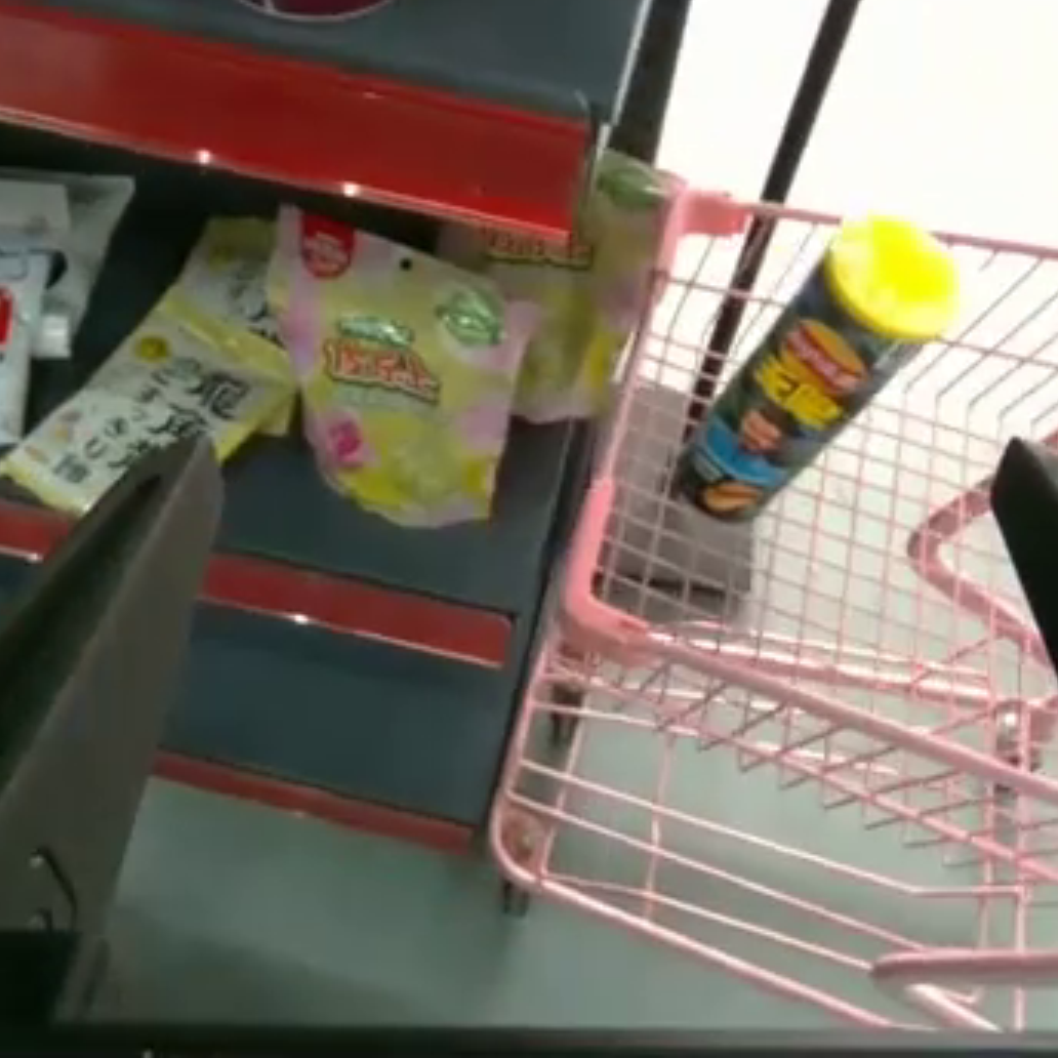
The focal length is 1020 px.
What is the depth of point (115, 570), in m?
0.094
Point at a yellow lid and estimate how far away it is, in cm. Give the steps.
Pixel: (887, 262)
Edge pixels: (837, 239), (955, 318)
Size in pixels = sqrt((955 - 837)^2 + (318 - 239)^2) = 142 px
Actual size: about 6.4 cm
Depth = focal length * actual size / size in pixels = 1020 * 6.4 / 142 = 46.0 cm
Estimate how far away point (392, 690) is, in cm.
107.1
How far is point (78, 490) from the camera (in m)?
0.686
